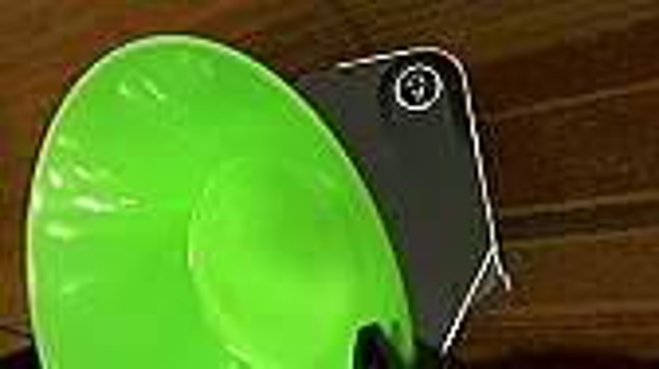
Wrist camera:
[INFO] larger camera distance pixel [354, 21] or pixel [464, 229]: pixel [354, 21]
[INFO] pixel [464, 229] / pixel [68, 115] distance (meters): 0.396
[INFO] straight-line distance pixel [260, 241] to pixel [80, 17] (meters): 1.053
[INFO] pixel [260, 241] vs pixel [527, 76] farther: pixel [527, 76]
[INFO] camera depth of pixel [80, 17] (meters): 0.901
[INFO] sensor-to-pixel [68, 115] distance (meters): 0.149
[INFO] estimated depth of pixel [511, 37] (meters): 0.628
